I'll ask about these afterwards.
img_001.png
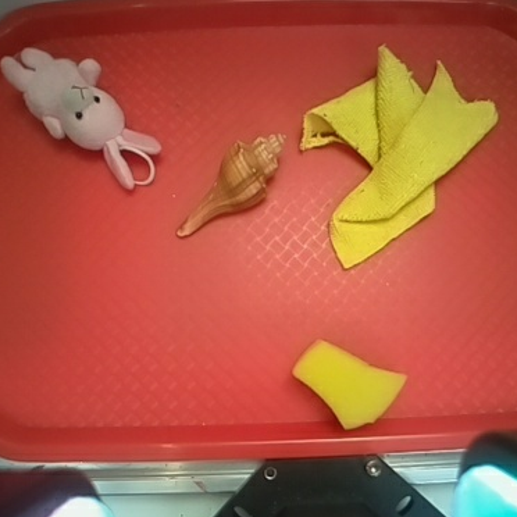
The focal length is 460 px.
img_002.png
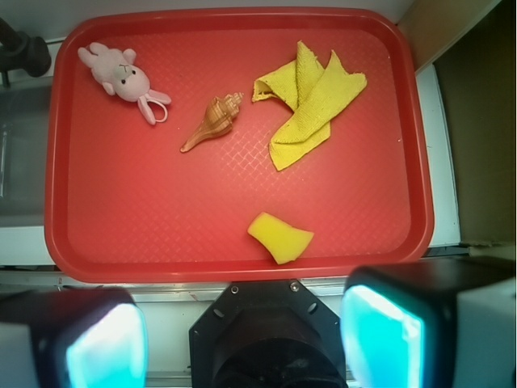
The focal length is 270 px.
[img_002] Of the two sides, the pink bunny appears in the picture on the left.
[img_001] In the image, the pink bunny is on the left.
